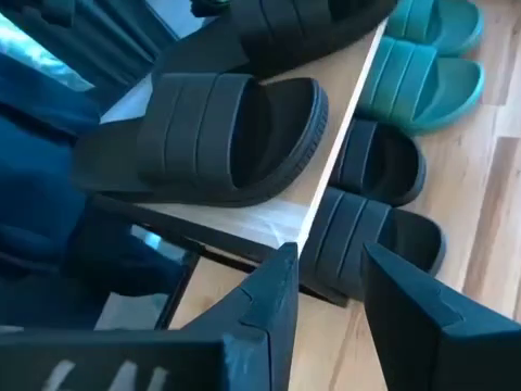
If the textured footbed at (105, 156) tows the green slide at (421, 87) behind it, which way is the pair heading in the image, right or left?
(A) right
(B) left
(B) left
Suppose the textured footbed gets nudged to the left in the picture; would it end up more centred?
(A) yes
(B) no
(B) no
Suppose two grippers wait at opposite side edges of the image. Which one, right or left, has the longer reach to the green slide at (421, 87)?
(A) left
(B) right
(A) left
If you pan a magnifier downward starting at the photo's top edge, which of the black slide at (219, 147) or the green slide at (421, 87) does it pass over first?
(A) the green slide
(B) the black slide
(A) the green slide
In top-left-origin pixel coordinates, is the y of the green slide at (421, 87) minus the y of the textured footbed positive or negative?
(A) positive
(B) negative
(B) negative
Does the green slide at (421, 87) fail to be nearer the lens than the black slide at (219, 147)?
(A) no
(B) yes
(B) yes
